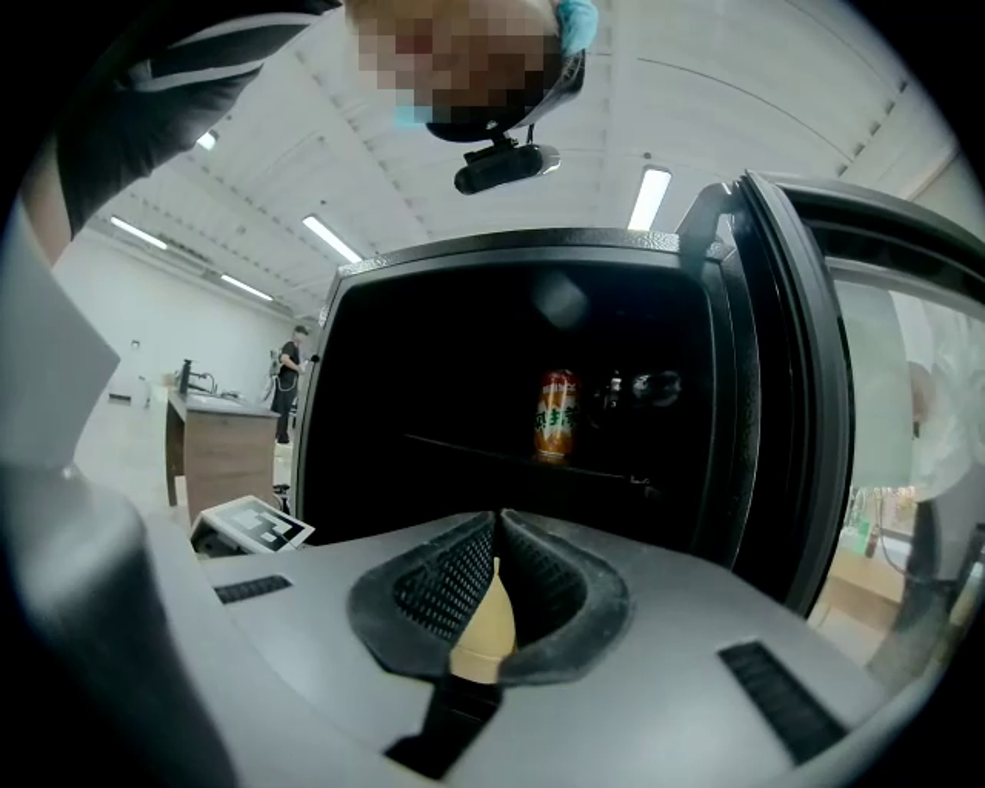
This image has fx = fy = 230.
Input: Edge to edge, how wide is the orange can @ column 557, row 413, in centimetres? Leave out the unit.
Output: 5.0
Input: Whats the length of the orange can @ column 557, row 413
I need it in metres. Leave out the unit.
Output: 0.118
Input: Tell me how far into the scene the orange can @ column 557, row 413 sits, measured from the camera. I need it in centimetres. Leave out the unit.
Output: 29.0
